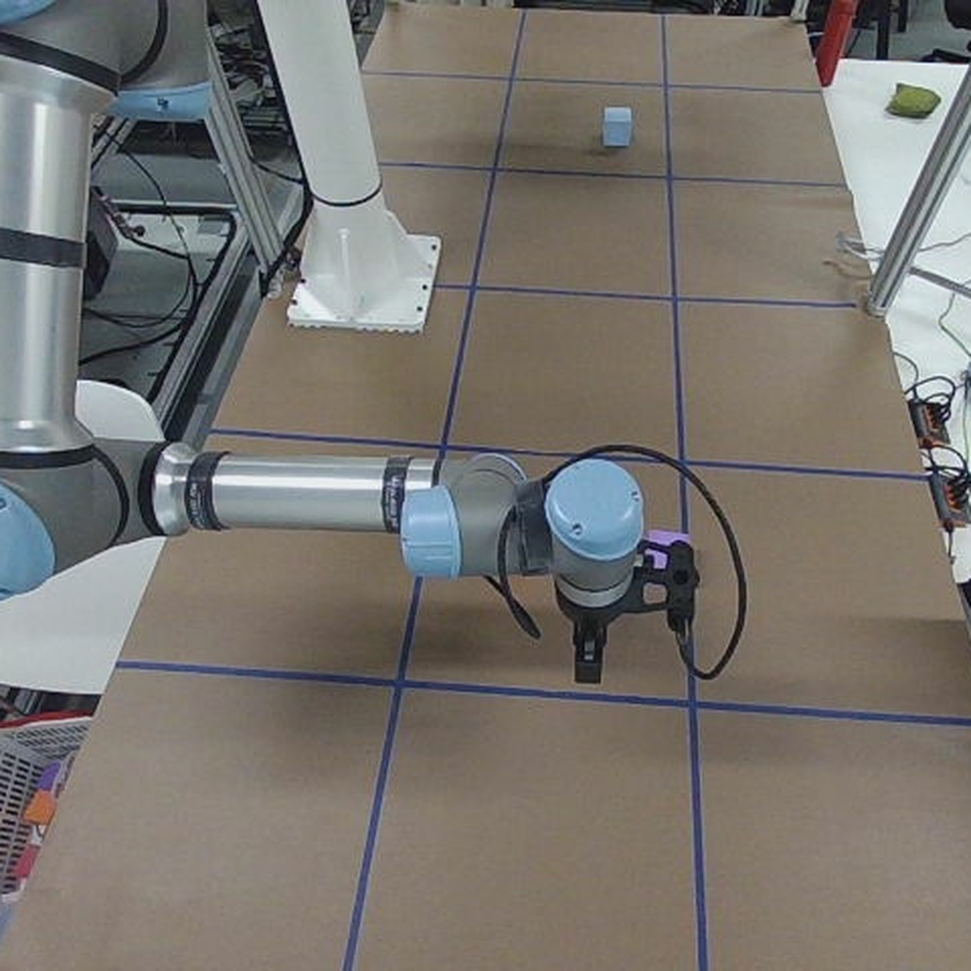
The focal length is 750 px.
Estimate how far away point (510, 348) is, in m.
1.389
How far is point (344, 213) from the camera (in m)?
1.279
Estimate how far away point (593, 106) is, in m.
1.871
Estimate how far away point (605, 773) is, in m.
0.955
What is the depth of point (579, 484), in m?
0.575
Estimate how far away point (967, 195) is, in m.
1.846
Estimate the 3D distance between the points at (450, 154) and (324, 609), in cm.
115.6
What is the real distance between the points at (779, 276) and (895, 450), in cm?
45.2
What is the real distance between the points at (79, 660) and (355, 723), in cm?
78.8
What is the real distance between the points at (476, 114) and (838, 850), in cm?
173.1
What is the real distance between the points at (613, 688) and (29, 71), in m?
0.883
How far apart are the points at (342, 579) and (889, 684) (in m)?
0.788
